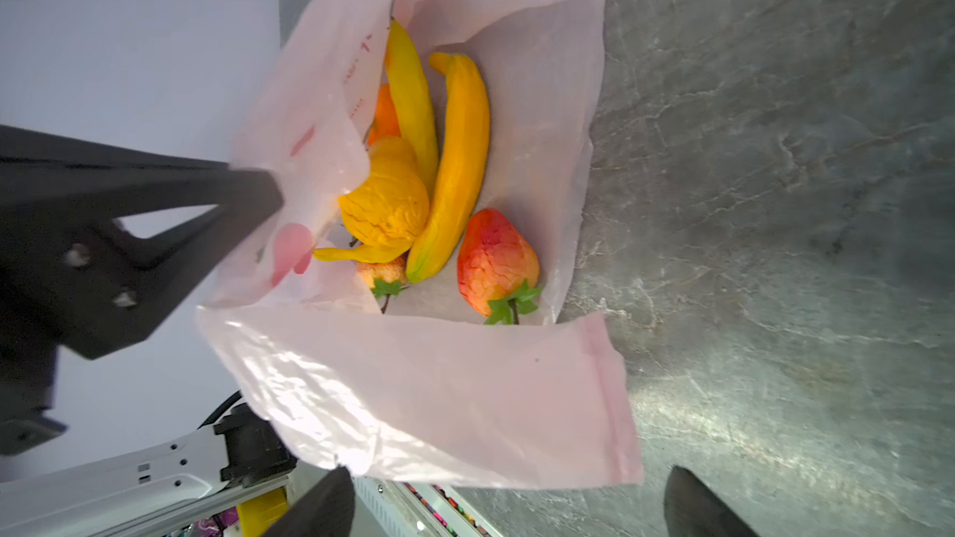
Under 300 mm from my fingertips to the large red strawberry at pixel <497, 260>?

Yep

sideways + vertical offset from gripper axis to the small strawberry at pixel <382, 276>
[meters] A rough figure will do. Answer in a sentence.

The alignment correction needed for the small strawberry at pixel <382, 276> in the gripper's frame is 0.11 m to the left and 0.06 m down.

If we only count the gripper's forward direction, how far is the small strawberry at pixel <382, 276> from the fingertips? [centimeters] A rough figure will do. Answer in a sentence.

The axial distance from the jaws to the small strawberry at pixel <382, 276> is 24 cm.

